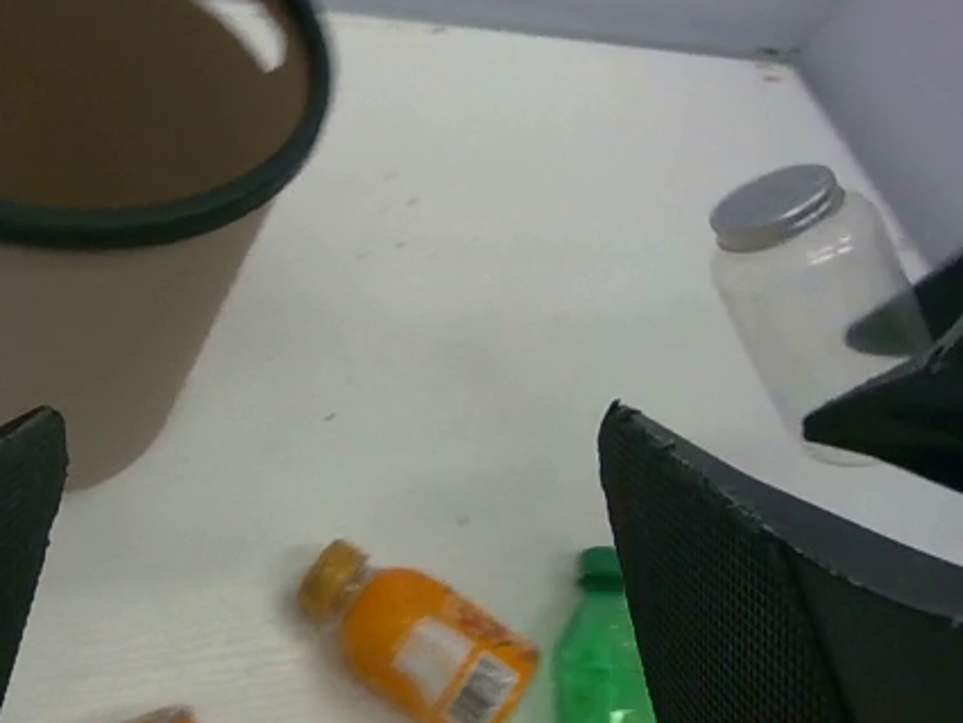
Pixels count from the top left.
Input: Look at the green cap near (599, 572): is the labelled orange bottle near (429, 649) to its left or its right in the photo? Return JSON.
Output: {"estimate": "left"}
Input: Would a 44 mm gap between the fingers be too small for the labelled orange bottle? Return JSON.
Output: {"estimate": true}
